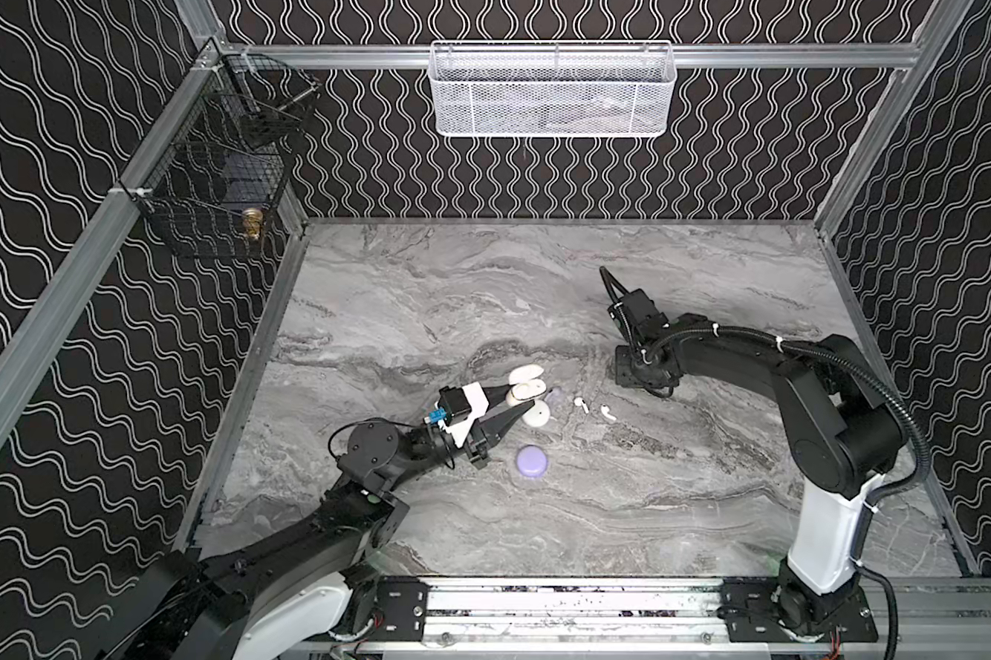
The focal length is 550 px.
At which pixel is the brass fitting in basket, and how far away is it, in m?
(252, 216), 0.833 m
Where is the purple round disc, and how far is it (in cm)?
(531, 460), 88.6 cm
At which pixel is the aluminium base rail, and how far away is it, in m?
(581, 607), 0.772 m
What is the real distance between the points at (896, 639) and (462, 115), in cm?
94.5
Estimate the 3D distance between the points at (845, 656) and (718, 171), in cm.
85.2
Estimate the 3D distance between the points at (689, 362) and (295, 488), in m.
0.64
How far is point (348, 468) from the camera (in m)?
0.60
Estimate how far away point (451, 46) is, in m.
0.95
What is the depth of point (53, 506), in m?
0.64
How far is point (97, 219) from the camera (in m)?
0.68
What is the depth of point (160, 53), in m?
0.82
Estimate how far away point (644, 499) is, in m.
0.86
